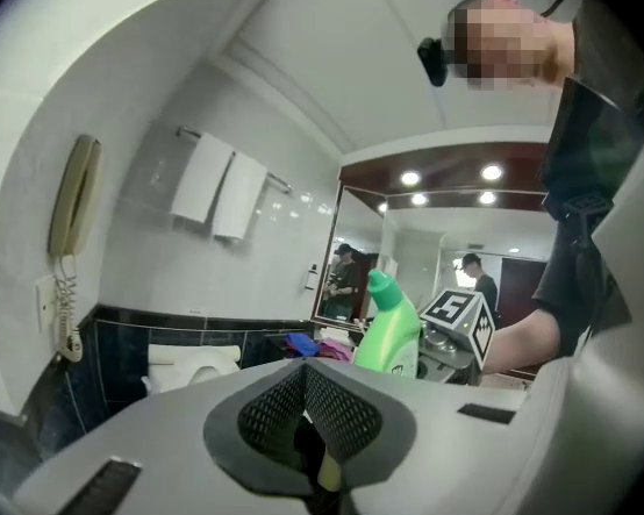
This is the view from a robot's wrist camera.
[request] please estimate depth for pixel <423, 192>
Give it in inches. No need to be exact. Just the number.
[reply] 46
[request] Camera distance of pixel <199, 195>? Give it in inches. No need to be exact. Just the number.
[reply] 22
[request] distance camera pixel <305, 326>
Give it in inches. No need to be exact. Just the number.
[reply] 45
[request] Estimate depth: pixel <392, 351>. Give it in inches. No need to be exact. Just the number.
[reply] 6
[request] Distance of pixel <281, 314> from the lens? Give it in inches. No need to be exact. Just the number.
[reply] 39
